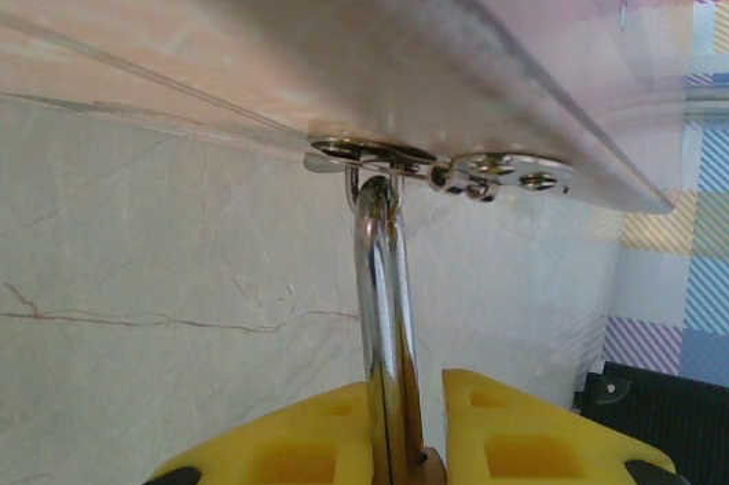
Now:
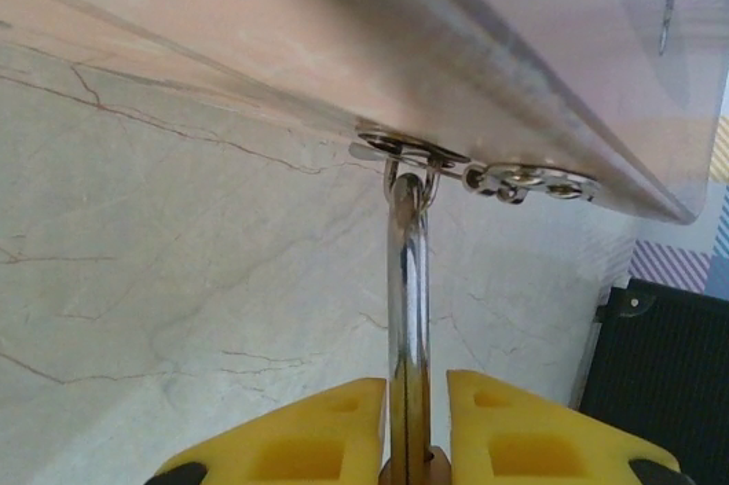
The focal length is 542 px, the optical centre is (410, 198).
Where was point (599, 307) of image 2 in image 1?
[576, 393]
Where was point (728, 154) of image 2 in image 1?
[688, 227]
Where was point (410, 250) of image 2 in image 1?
moved
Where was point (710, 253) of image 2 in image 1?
[681, 326]
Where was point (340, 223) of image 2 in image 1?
[298, 370]
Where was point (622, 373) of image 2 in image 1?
hidden
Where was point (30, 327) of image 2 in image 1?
out of view
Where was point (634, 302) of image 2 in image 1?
[611, 388]
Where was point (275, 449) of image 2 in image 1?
on the gripper
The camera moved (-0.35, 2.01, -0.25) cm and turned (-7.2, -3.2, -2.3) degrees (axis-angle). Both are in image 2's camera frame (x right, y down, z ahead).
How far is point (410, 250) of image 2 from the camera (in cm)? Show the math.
Same point in image 1: it moved, so can't triangulate
Depth ≈ 8.3 cm
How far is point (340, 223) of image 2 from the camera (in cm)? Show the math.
Same point in image 1: (298, 370)
Lens distortion: small
Corrected for the turn = (298, 370) rotated by (7.2, 3.2, 2.3) degrees = (327, 292)
Disparity in y = 292 − 223 = 69 px
Pixels from centre = 292 − 198 = 94 px
Depth = (focal length × move down − pixels from centre × move ahead) ÷ disparity = (542 × 2.01 − 94 × (-0.25)) ÷ 69 = (1089.42 − (-23.5)) ÷ 69 = 1112.92 ÷ 69 = 16.1 cm
